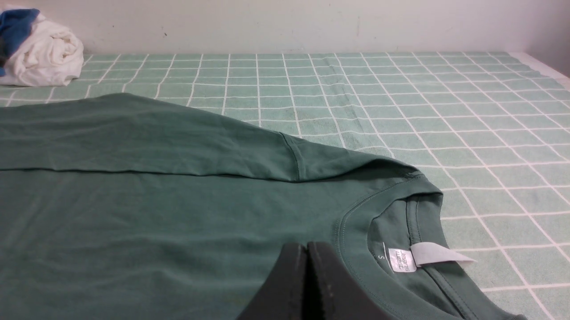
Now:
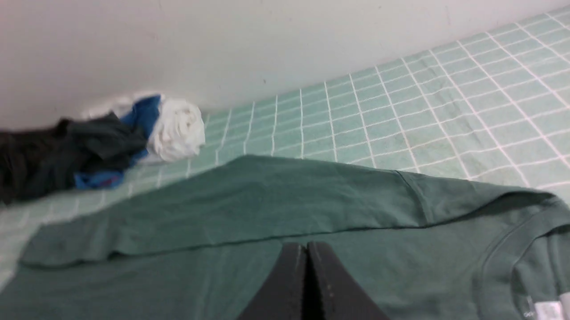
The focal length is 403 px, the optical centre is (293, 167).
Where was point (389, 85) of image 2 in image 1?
[291, 71]
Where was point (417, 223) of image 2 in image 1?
[289, 177]
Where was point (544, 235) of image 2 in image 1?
[404, 199]
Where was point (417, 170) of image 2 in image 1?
[300, 137]
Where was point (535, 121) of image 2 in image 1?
[411, 121]
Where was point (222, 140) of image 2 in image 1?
[100, 78]
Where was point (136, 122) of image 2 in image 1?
[1, 33]
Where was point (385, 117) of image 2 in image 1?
[281, 93]
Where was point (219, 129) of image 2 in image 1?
[100, 69]
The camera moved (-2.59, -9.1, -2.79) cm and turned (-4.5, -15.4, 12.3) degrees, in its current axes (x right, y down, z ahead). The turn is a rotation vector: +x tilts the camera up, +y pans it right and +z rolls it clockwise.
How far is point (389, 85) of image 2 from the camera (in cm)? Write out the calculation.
In image 1: (291, 71)
Lens distortion: small
With the camera's turn undone = (291, 71) rotated by (4.5, 15.4, -12.3) degrees = (377, 24)
Disparity in y = 24 - 85 = -61 px
Pixels from centre = 24 - 167 = -143 px
Depth = (focal length * move down - pixels from centre * move ahead) / disparity = (403 * (-9.1) - (-143) * (-2.79)) / (-61) = (-3667.3 - 398.97) / (-61) = -4066.27 / (-61) = 66.7 cm
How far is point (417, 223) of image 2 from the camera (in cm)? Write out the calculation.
In image 1: (289, 177)
Lens distortion: small
With the camera's turn undone = (289, 177) rotated by (4.5, 15.4, -12.3) degrees = (398, 134)
Disparity in y = 134 - 223 = -89 px
Pixels from centre = 134 - 167 = -33 px
Depth = (focal length * move down - pixels from centre * move ahead) / disparity = (403 * (-9.1) - (-33) * (-2.79)) / (-89) = (-3667.3 - 92.07) / (-89) = -3759.37 / (-89) = 42.2 cm
